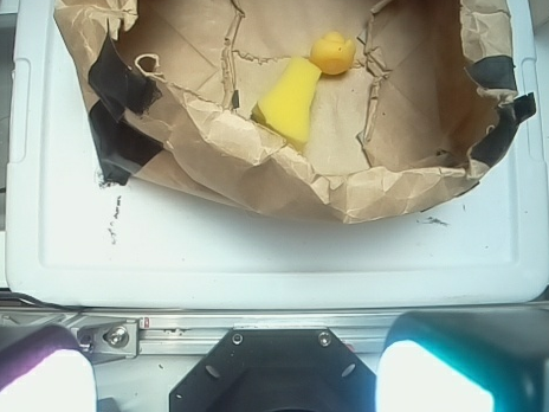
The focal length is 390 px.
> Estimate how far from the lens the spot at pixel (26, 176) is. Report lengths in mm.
Depth: 270 millimetres.
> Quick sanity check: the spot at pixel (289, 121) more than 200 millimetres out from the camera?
Yep.
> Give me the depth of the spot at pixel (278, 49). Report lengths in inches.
The camera is 11.9 inches from the spot at pixel (278, 49).
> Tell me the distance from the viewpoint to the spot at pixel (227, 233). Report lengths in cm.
Estimated at 28.3 centimetres.
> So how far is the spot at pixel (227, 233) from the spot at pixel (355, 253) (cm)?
Close to 9.4 centimetres.
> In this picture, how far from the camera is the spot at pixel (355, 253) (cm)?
The spot at pixel (355, 253) sits about 29.1 centimetres away.
